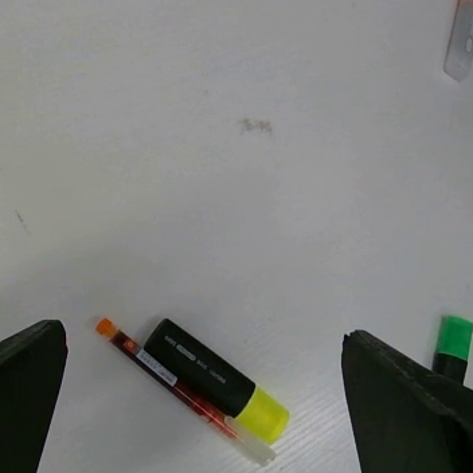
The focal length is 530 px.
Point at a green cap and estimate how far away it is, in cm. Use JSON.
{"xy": [456, 331], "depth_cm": 41.8}
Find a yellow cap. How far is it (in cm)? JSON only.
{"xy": [265, 415], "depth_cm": 33.7}
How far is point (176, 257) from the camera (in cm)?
34.0
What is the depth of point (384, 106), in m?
0.432
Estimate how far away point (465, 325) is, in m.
0.420
